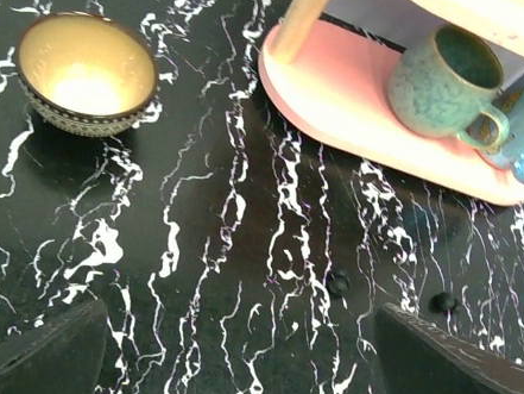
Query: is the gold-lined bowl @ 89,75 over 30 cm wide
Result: nope
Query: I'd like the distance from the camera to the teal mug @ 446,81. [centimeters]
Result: 46 cm
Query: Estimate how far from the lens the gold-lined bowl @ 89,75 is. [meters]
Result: 0.40 m
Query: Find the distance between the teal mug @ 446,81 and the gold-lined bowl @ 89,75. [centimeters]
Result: 34 cm
